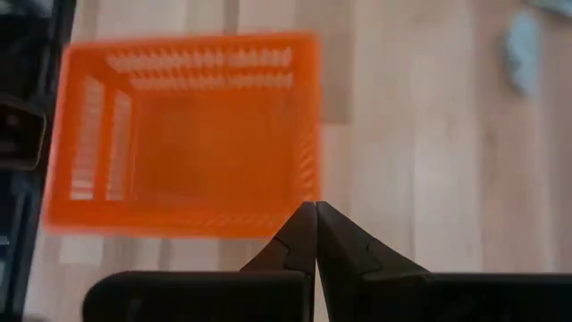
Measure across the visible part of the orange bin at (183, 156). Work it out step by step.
True size: about 11.7 cm
Edge pixels: (180, 235), (183, 39)
Size in the image = sqrt((183 - 180)^2 + (235 - 39)^2) = 196 px
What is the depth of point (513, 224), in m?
0.191
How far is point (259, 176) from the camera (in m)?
0.206
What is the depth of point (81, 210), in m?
0.179
